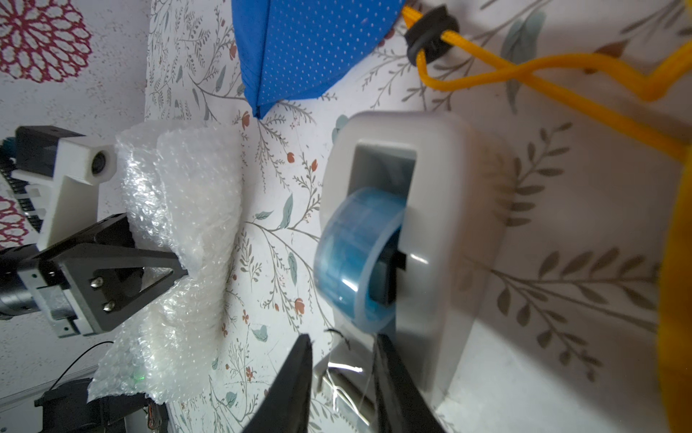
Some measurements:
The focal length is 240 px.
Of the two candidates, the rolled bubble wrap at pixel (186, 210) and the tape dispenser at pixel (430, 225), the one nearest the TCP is the tape dispenser.
